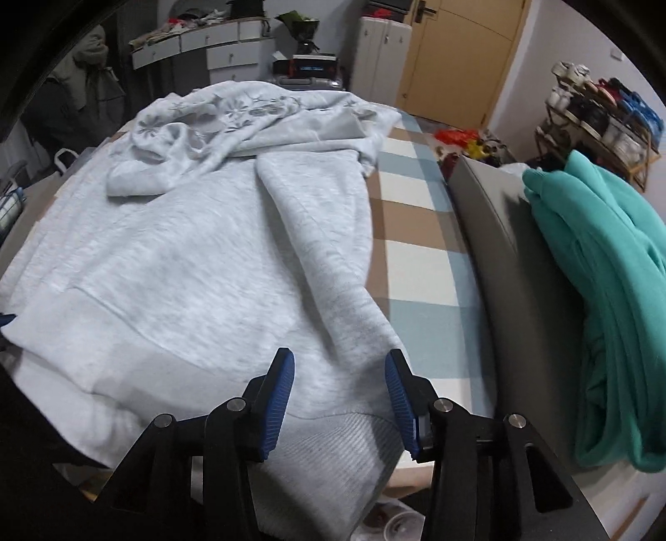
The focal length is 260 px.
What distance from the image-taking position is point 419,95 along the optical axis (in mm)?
1413

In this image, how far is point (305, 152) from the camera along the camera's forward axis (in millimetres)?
244

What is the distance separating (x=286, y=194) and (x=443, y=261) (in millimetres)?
143

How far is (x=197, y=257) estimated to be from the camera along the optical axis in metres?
0.171

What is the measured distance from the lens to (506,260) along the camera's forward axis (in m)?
0.175

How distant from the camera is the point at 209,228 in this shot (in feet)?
0.594

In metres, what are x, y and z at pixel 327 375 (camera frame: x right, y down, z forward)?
(-0.008, 0.050, 0.138)

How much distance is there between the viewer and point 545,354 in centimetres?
12.4

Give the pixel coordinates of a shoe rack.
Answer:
(600, 112)

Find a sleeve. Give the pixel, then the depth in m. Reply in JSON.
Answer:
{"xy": [325, 250], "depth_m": 0.159}

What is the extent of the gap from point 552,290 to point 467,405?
0.367ft

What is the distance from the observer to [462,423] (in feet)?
0.208

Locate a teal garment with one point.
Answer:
[604, 271]

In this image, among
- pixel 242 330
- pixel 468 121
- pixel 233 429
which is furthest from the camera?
pixel 468 121

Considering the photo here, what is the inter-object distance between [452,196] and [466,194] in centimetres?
3.0

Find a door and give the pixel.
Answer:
(454,54)

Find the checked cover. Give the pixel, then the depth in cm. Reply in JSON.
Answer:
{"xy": [416, 233], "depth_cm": 22.2}

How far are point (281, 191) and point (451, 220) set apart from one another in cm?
16.9

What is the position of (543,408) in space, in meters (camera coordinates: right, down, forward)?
(0.126, 0.076, 0.108)

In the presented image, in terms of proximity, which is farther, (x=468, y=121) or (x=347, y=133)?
(x=468, y=121)

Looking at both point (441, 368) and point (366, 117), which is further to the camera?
point (366, 117)

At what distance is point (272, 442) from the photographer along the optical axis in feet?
0.233
